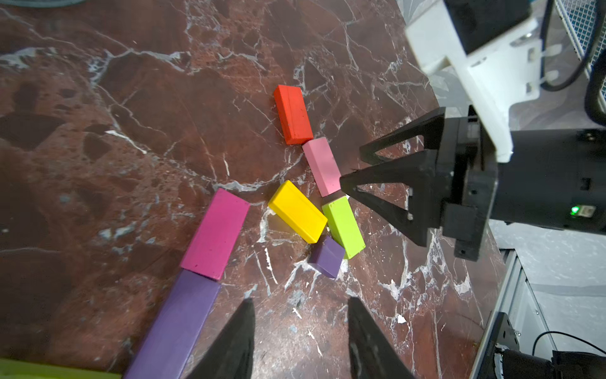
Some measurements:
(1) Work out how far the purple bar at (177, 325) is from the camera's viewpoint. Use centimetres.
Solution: 13.6
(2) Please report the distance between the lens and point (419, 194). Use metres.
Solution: 0.138
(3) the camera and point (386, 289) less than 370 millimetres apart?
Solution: Yes.
